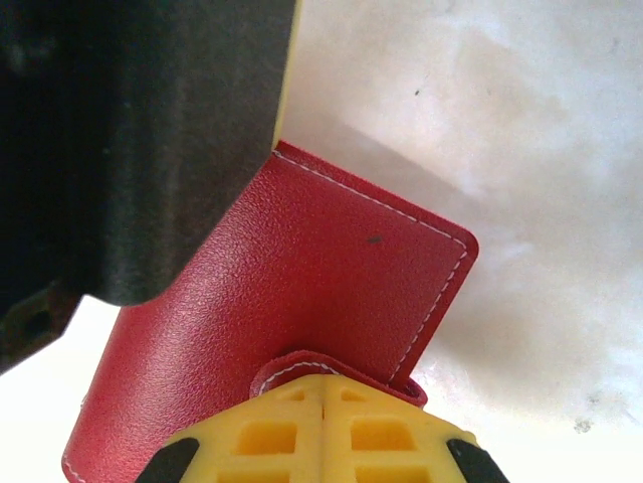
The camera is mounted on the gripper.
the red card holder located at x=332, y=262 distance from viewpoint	9.0 cm
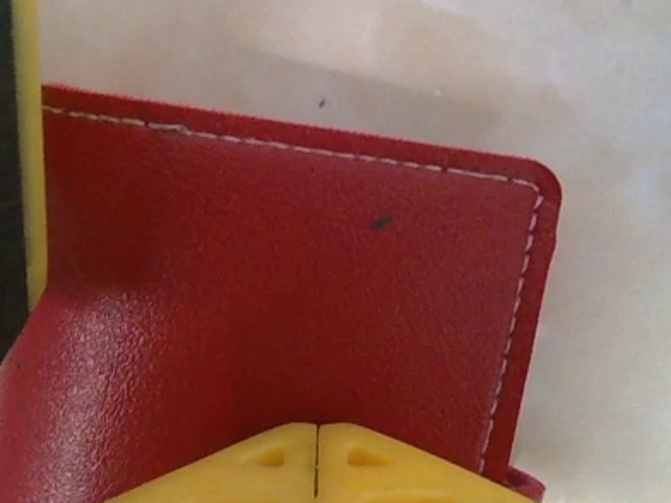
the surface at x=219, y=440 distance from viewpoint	10.0 cm
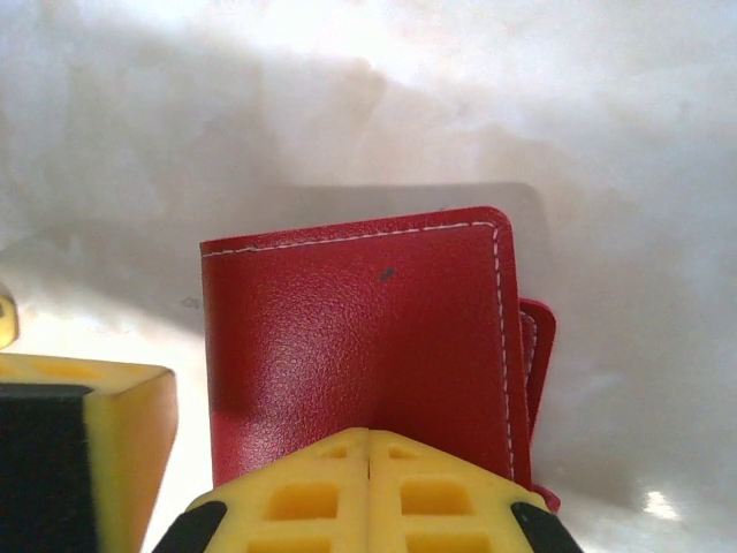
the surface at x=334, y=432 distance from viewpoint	9.4 cm
